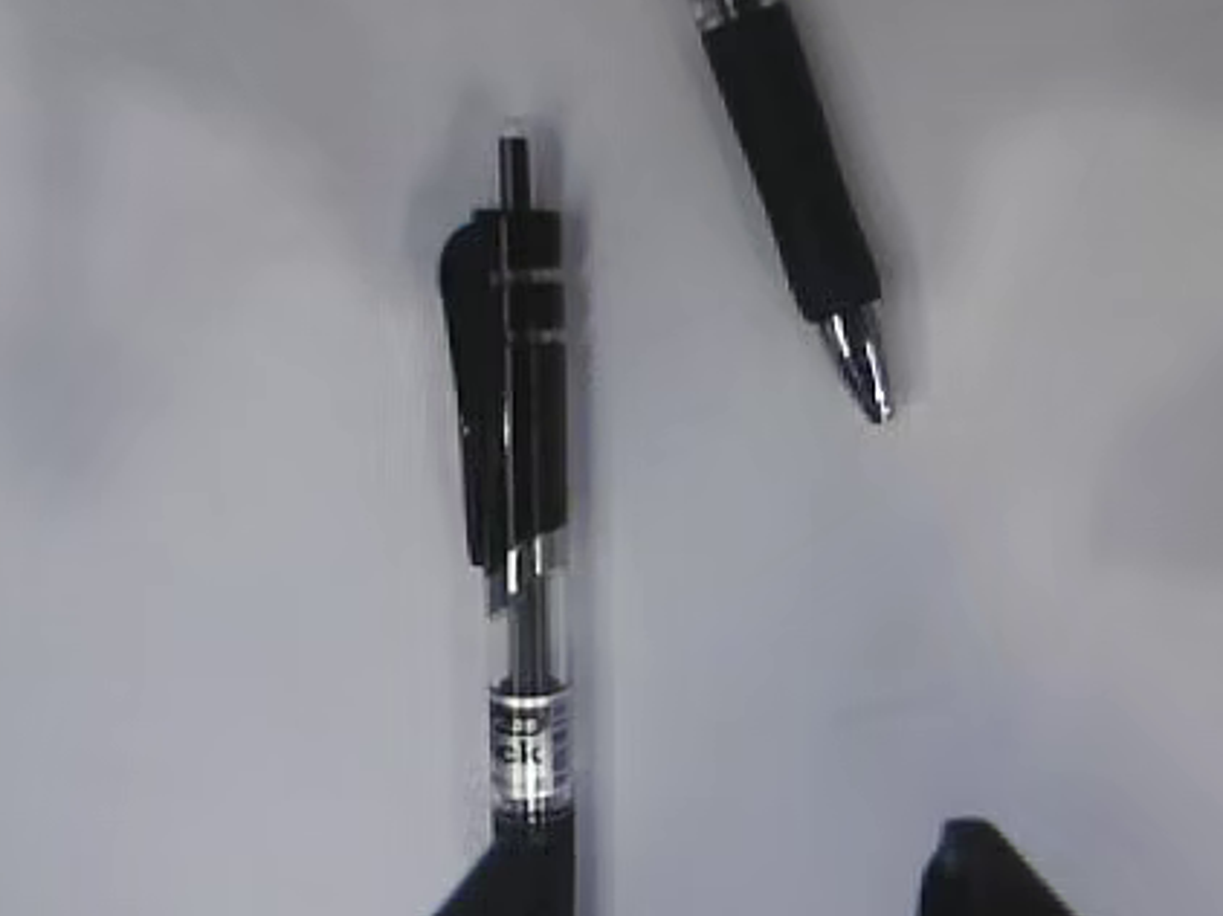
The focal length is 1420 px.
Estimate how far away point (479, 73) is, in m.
0.187
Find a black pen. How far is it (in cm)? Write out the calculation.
Pixel: (752, 42)
Edges: (757, 181), (837, 154)
Apparent span = √((837 - 757)² + (181 - 154)²) = 84 px
Real span ≈ 1.1 cm
Depth = focal length · real span / apparent span = 1420 · 1.1 / 84 = 18.6 cm
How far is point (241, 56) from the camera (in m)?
0.188
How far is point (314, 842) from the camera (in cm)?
21.6
